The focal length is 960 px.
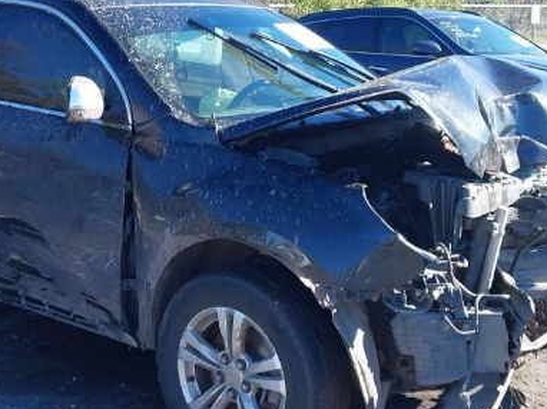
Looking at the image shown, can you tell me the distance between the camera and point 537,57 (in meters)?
11.7

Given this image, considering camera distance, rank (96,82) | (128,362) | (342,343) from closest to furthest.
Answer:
(342,343), (96,82), (128,362)

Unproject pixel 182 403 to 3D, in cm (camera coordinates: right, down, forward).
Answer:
(-38, 84, 399)

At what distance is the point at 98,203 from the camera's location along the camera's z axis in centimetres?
423

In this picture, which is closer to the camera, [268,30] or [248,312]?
[248,312]

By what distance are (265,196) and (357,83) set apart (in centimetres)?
158

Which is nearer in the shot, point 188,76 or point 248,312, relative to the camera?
point 248,312

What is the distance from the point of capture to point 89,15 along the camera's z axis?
14.8 feet

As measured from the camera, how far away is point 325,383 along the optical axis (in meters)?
3.58

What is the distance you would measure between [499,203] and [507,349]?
0.58m

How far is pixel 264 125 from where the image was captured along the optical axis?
381cm

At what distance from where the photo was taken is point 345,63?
17.5ft

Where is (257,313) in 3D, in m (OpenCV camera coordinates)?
(-0.06, 0.42, 3.67)

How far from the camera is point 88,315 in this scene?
14.5 feet

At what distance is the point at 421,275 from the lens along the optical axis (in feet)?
11.7

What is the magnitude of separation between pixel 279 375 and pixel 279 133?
950 mm

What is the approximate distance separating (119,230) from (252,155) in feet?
2.38

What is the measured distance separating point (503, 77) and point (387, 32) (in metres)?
7.75

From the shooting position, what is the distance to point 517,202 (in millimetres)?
4285

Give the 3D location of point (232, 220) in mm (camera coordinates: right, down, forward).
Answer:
(-161, 65, 3751)

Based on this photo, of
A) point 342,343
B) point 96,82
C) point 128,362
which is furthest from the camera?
point 128,362

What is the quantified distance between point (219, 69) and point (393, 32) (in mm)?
7643

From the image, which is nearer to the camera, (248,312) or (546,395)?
(248,312)
